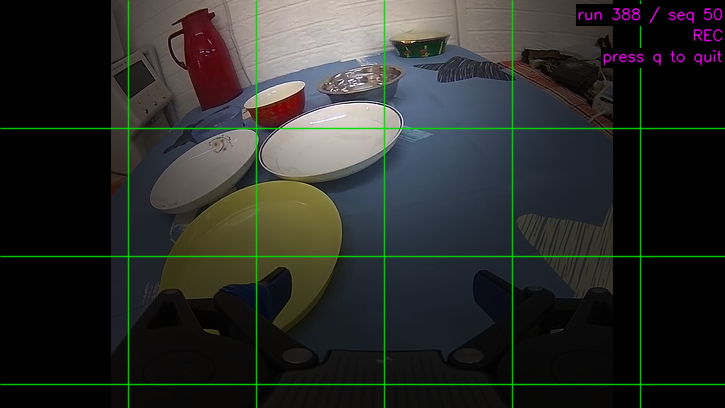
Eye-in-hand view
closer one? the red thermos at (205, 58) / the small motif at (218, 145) small motif
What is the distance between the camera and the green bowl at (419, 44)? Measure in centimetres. 64.5
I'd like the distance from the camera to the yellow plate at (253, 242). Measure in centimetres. 26.4
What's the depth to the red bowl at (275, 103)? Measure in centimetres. 41.0
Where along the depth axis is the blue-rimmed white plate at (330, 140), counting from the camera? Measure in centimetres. 37.7
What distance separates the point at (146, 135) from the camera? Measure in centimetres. 70.9
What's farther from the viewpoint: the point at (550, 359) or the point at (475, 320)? point at (475, 320)
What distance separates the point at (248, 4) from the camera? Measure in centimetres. 66.0
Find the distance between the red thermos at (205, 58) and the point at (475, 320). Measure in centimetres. 85.0
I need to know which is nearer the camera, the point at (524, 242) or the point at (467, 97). point at (524, 242)
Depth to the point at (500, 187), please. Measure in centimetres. 25.5
